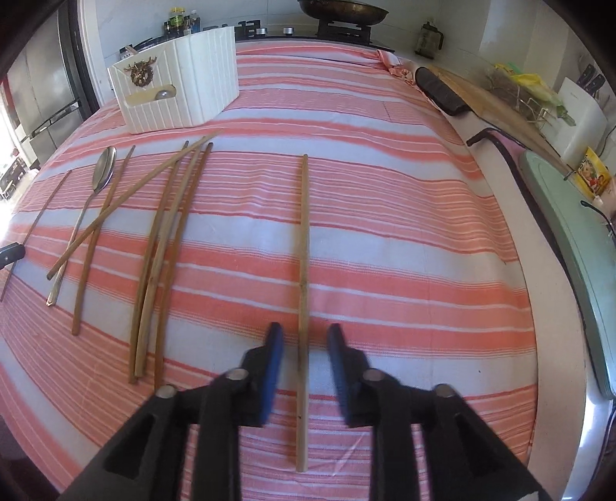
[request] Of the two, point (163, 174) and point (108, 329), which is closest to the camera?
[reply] point (108, 329)
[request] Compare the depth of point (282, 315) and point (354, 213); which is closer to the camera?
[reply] point (282, 315)
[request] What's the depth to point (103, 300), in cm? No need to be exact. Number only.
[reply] 13
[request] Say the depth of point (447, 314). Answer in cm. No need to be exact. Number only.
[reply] 13
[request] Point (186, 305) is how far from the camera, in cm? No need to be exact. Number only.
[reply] 13
